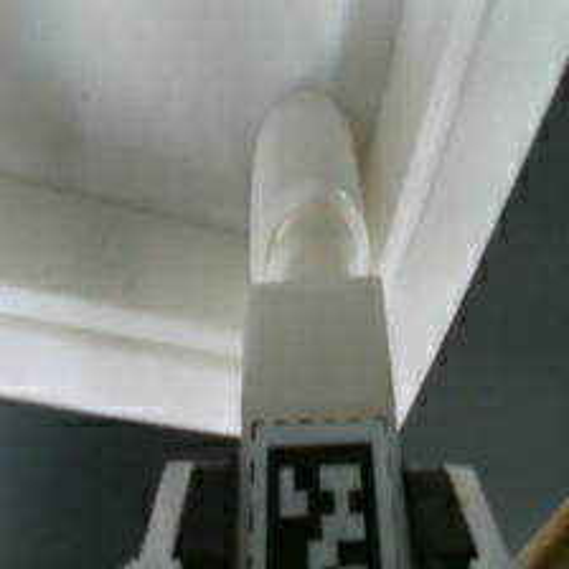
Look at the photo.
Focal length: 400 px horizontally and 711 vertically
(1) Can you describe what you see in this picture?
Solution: A white post with a black-and-white square marker on it reaches into the corner of a white, raised-edged panel, above a dark grey surface.
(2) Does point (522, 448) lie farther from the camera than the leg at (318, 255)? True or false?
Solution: True
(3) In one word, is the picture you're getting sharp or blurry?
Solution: Blurry
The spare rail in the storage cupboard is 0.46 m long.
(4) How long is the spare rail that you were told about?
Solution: 0.46 m
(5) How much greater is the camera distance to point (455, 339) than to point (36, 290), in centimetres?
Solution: Point (455, 339) sits 6.1 centimeters further back.
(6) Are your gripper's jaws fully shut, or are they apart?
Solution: They are apart, on either side of a white piece.
